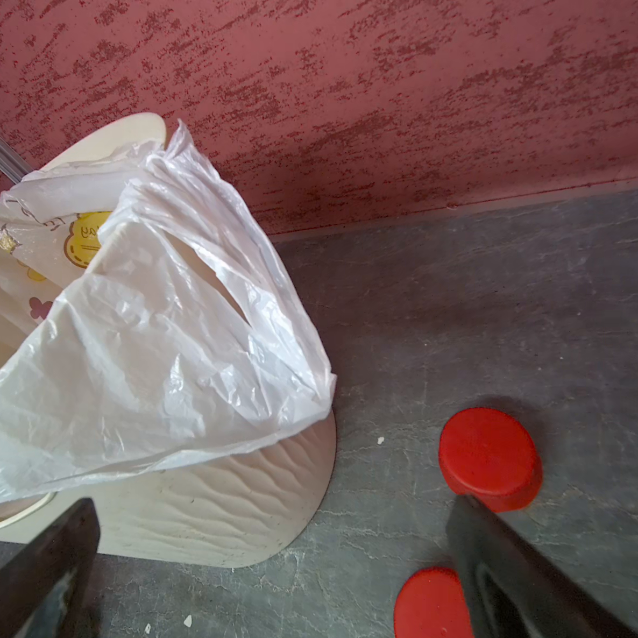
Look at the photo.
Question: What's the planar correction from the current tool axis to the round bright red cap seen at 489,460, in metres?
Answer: Right by 0.163 metres, down by 0.123 metres

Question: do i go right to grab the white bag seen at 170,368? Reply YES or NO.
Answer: NO

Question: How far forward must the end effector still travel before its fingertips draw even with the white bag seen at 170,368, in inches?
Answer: 2.6 inches

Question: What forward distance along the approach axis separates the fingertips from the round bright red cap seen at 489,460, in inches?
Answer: 5.4 inches

